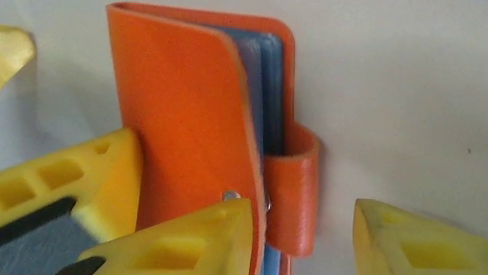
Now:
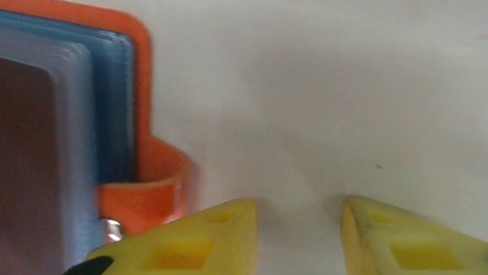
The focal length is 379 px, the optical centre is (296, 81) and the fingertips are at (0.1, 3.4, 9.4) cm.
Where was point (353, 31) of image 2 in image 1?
[437, 18]
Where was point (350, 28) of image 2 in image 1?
[434, 15]
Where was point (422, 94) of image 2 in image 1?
out of view
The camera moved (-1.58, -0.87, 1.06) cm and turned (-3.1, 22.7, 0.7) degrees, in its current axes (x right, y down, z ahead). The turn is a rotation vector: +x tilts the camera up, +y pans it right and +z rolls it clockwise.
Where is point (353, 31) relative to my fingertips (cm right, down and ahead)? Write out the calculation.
In image 1: (437, 18)
Lens distortion: small
Without the rotation = (437, 18) rotated by (3.1, -22.7, -0.7) degrees = (281, 0)
Parallax in x = 281 - 353 = -72 px
Pixels from centre = 281 - 296 = -15 px
Depth = (focal length · move right - pixels from centre · move ahead) / parallax = (379 · (-1.58) - (-15) · 1.06) / (-72) = (-598.82 - (-15.9)) / (-72) = -582.92 / (-72) = 8.1 cm
Right of the camera = (x - centre x) · depth / focal length = (353 - 296) · 8.1 / 379 = 1.2 cm
Down from the camera = (y - centre y) · depth / focal length = (31 - 81) · 8.1 / 379 = -1.1 cm
From the fingertips = (right, down, depth) - fingertips = (1.2, -1.1, 8.1) - (0.1, 3.4, 9.4) = (1.1, -4.5, -1.3) cm
Would the fingertips close on that exact spot? no
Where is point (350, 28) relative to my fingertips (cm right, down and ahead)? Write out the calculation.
In image 1: (434, 15)
Lens distortion: small
Without the rotation = (434, 15) rotated by (3.1, -22.7, -0.7) degrees = (278, -3)
Parallax in x = 278 - 350 = -72 px
Pixels from centre = 278 - 296 = -18 px
Depth = (focal length · move right - pixels from centre · move ahead) / parallax = (379 · (-1.58) - (-18) · 1.06) / (-72) = (-598.82 - (-19.08)) / (-72) = -579.74 / (-72) = 8.1 cm
Right of the camera = (x - centre x) · depth / focal length = (350 - 296) · 8.1 / 379 = 1.2 cm
Down from the camera = (y - centre y) · depth / focal length = (28 - 81) · 8.1 / 379 = -1.1 cm
From the fingertips = (right, down, depth) - fingertips = (1.2, -1.1, 8.1) - (0.1, 3.4, 9.4) = (1.1, -4.5, -1.3) cm
Would the fingertips close on that exact spot? no
